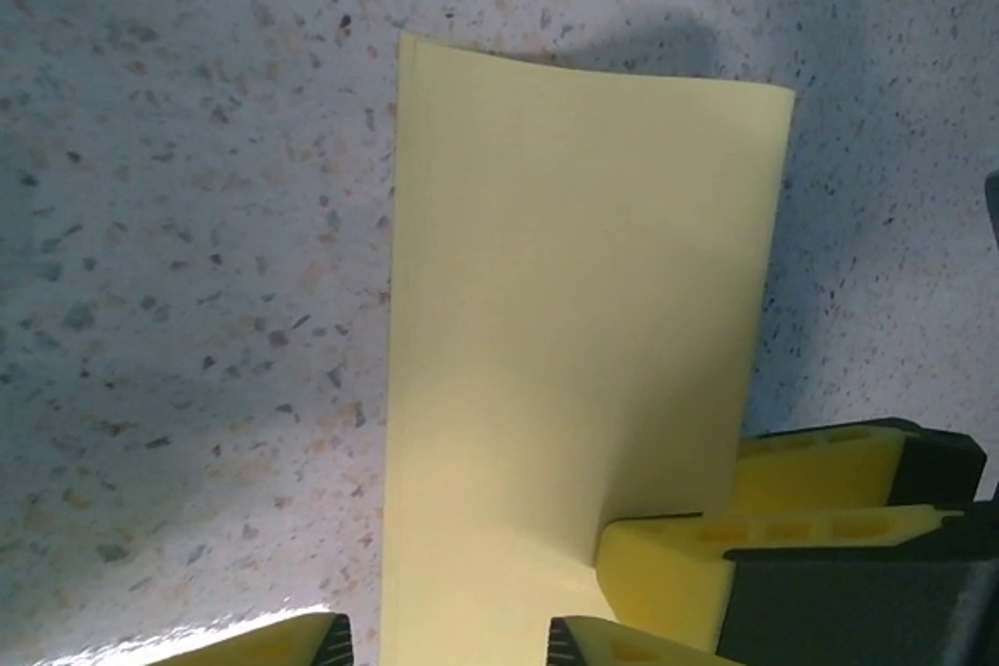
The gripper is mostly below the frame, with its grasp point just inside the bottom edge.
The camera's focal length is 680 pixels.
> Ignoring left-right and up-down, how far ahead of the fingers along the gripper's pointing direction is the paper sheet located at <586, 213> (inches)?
3 inches.
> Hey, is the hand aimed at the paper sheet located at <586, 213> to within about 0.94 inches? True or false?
False.
